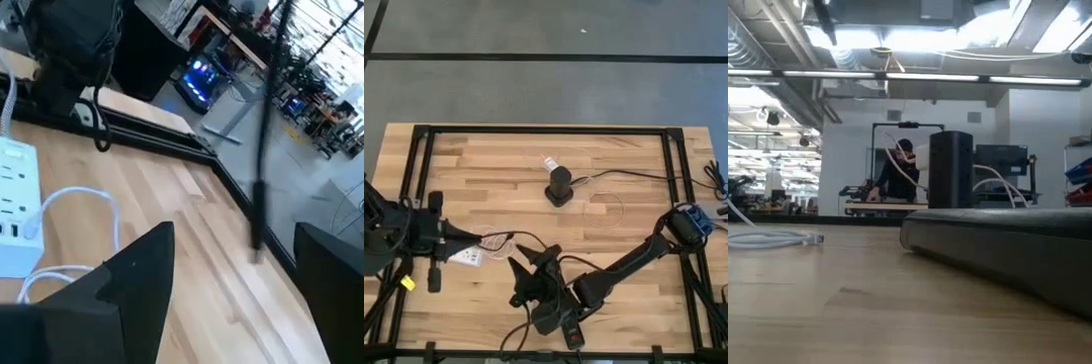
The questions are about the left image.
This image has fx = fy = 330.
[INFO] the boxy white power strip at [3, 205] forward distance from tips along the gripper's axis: 14.2 cm
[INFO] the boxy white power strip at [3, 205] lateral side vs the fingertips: left
